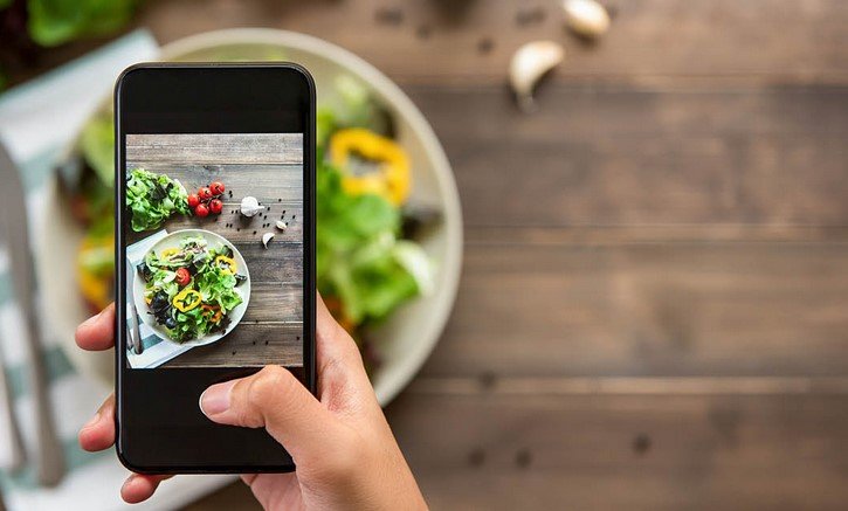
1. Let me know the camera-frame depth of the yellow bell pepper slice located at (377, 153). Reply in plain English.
That's 0.826 m.
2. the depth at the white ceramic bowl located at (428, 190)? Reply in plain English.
It's about 0.833 m away.
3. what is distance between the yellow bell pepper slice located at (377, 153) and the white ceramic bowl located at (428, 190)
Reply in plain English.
About 0.041 m apart.
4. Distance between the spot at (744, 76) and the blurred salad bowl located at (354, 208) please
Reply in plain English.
Just about 0.305 m.
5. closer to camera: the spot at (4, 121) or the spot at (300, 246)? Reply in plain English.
The spot at (300, 246), it seems.
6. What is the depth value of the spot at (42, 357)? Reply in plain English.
Close to 0.817 m.
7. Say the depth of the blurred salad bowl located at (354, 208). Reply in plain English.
About 0.778 m from the camera.
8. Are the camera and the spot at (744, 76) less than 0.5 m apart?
nope
